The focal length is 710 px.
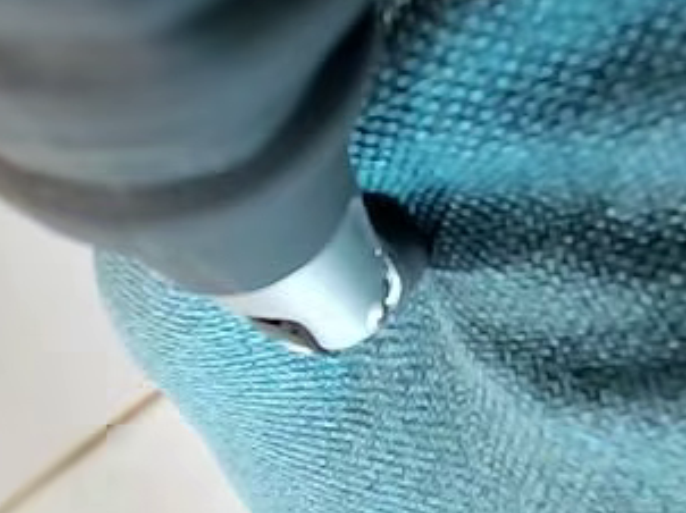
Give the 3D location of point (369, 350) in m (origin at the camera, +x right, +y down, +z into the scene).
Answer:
(0.005, 0.017, 0.123)

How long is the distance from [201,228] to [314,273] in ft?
0.070

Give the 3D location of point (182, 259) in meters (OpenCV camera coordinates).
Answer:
(-0.017, 0.001, 0.074)

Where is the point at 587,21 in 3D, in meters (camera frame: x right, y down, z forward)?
(0.028, -0.027, 0.082)

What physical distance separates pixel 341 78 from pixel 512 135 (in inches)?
1.25

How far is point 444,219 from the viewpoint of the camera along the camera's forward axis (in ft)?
0.336

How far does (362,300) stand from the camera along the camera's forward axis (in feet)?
0.317

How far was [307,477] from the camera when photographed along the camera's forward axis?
149mm

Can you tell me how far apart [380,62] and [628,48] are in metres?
0.030

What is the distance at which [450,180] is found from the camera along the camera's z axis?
98 mm

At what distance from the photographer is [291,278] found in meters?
0.086

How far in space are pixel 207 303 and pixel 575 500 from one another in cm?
7.1

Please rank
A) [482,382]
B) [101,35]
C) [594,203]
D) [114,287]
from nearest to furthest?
[101,35], [594,203], [482,382], [114,287]

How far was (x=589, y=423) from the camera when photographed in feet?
0.344

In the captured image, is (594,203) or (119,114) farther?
(594,203)

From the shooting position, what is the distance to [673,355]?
0.313 feet

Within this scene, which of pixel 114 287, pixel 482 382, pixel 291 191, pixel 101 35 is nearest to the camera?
pixel 101 35

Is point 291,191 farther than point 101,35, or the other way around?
point 291,191

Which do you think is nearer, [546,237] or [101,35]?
[101,35]

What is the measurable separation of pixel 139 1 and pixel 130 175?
0.019 meters

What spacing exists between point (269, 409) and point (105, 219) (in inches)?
3.18

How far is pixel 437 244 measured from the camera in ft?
0.345

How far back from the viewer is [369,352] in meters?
0.124
